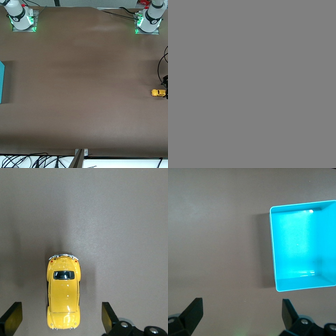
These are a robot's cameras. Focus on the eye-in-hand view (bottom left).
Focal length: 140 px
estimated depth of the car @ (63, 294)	6 in.
